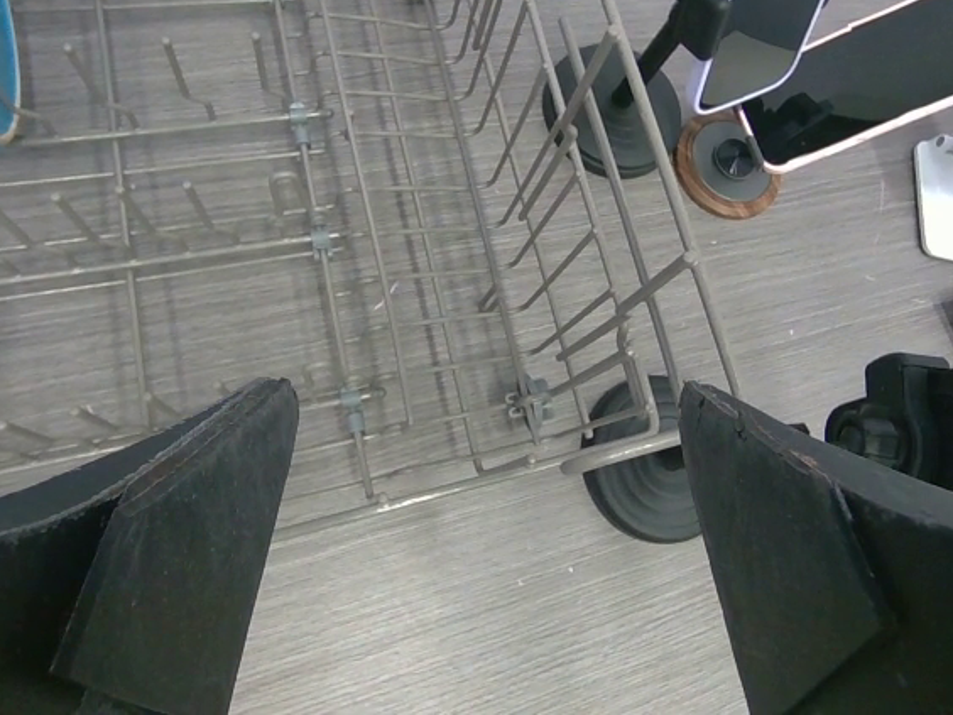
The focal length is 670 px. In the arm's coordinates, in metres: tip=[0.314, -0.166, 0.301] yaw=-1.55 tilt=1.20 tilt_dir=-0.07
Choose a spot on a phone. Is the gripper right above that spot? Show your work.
Phone: at (914, 60)
Spot straight below the gripper: (387, 478)
Error right in the image ≈ 0.310 m
Error up in the image ≈ 0.253 m
Image right, in the arm's axes = (cos(yaw), sin(yaw)) = (cos(-1.55), sin(-1.55)) = (0.021, -1.000)
Image up, in the arm's axes = (-sin(yaw), cos(yaw)) = (1.000, 0.021)
Move = error right × image right + error up × image up = 0.310 × (0.021, -1.000) + 0.253 × (1.000, 0.021) = (0.260, -0.305) m
Goal = tip + move = (0.314, -0.166) + (0.260, -0.305) = (0.574, -0.471) m
Distance to move = √(0.260² + (-0.305)²) = 0.401 m
Lined up (within 0.02 m)? 0.401 ≥ 0.02, so no
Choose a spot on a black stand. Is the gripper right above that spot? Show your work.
Black stand: at (693, 26)
Spot straight below the gripper: (387, 478)
Error right in the image ≈ 0.128 m
Error up in the image ≈ 0.211 m
Image right, in the arm's axes = (cos(yaw), sin(yaw)) = (cos(-1.55), sin(-1.55)) = (0.021, -1.000)
Image up, in the arm's axes = (-sin(yaw), cos(yaw)) = (1.000, 0.021)
Move = error right × image right + error up × image up = 0.128 × (0.021, -1.000) + 0.211 × (1.000, 0.021) = (0.214, -0.124) m
Goal = tip + move = (0.314, -0.166) + (0.214, -0.124) = (0.528, -0.290) m
Distance to move = √(0.214² + (-0.124)²) = 0.247 m
Lined up (within 0.02 m)? 0.247 ≥ 0.02, so no
